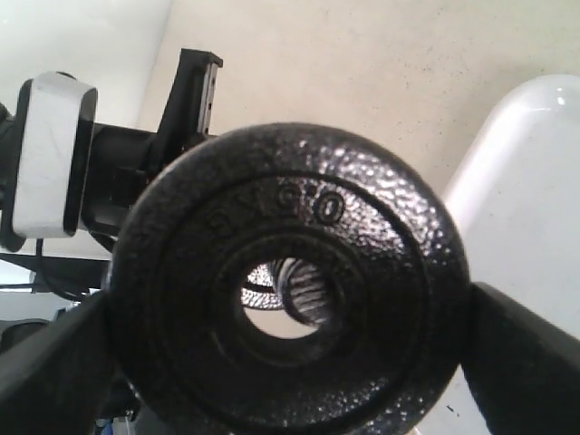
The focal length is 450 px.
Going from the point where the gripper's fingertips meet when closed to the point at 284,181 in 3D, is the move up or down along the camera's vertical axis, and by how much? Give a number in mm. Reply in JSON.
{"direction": "up", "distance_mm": 38}

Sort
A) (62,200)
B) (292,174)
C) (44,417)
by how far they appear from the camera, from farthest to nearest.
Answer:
(62,200) > (292,174) > (44,417)

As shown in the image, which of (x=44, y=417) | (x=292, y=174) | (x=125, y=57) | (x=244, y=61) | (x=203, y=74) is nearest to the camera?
(x=44, y=417)

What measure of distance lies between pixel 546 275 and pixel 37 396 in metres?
0.219

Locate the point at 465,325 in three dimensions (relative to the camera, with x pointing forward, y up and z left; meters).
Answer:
(0.110, -0.031, -0.043)

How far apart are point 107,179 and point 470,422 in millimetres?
232

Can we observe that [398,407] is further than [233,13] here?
No

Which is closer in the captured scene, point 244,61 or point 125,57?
point 244,61

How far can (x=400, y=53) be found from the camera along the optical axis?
1.082ft

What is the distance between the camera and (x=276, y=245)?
0.108m

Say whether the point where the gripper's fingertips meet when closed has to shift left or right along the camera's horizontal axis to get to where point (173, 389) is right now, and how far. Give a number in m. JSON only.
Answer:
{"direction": "left", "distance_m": 0.030}

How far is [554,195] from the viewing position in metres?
0.223

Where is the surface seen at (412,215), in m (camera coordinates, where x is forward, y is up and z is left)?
(0.107, -0.004, -0.030)

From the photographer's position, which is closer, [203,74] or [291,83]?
[203,74]

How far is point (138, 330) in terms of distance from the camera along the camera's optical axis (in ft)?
0.356

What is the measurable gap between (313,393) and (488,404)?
4.1 cm

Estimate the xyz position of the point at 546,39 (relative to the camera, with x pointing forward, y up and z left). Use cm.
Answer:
(24.1, 8.5, -13.8)

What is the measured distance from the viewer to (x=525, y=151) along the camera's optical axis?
0.783 ft

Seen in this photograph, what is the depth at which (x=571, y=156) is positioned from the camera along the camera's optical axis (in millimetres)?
220

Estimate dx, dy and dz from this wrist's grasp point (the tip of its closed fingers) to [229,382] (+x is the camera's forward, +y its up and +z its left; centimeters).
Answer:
(-1.0, -1.2, 1.6)

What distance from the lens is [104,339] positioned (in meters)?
0.108

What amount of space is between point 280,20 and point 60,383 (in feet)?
1.505

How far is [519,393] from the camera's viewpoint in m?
0.091

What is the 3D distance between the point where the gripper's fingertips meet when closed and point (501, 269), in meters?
0.162

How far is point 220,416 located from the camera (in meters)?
0.112
